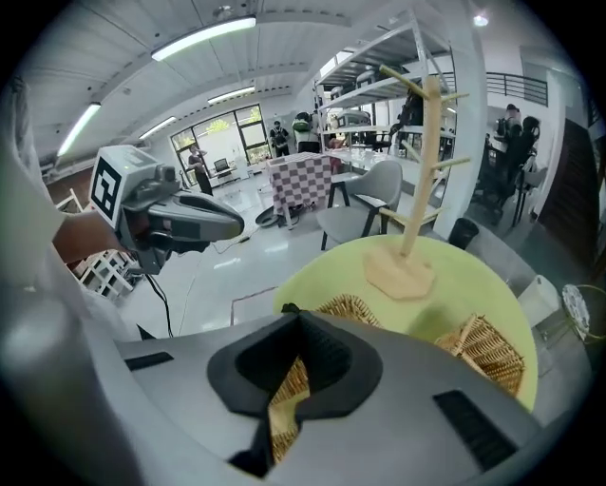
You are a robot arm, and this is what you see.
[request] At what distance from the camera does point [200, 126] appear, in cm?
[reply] Close to 342.7 cm.
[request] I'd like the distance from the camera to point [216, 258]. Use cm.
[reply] 157.0 cm.
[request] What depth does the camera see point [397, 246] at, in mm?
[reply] Around 325 mm.
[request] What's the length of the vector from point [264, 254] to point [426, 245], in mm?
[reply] I'd say 1418 mm.
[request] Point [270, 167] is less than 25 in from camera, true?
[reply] Nope
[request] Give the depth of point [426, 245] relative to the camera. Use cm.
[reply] I'd estimate 31.4 cm.
